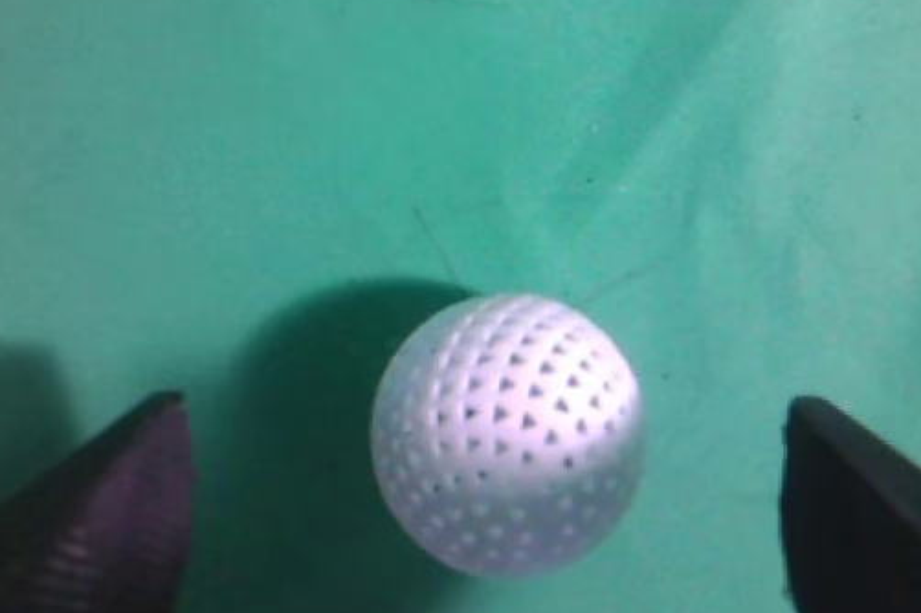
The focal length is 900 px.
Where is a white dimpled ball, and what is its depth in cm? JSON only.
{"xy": [510, 434], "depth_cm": 11.6}
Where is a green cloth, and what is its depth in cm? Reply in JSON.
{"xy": [450, 6], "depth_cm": 15.3}
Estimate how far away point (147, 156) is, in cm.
15.7
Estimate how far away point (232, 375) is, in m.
0.158
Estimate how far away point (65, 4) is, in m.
0.157
